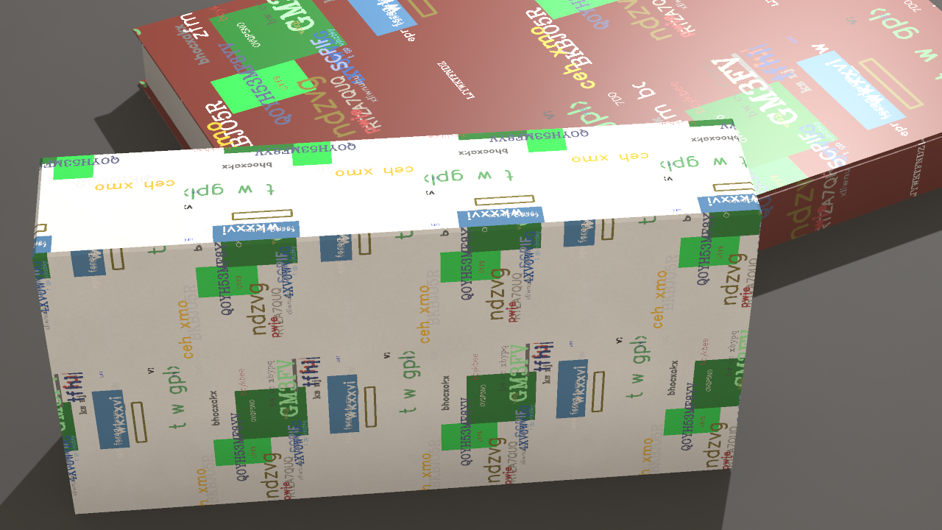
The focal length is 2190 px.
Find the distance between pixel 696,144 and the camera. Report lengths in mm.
around 552 millimeters
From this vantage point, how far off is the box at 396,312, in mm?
around 542 millimeters
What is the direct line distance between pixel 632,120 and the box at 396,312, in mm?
around 158 millimeters
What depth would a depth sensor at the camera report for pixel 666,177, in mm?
around 542 millimeters
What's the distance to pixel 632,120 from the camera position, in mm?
around 673 millimeters
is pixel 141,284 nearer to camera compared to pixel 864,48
yes
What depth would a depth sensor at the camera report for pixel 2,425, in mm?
around 604 millimeters
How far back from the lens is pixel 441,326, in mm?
around 547 millimeters
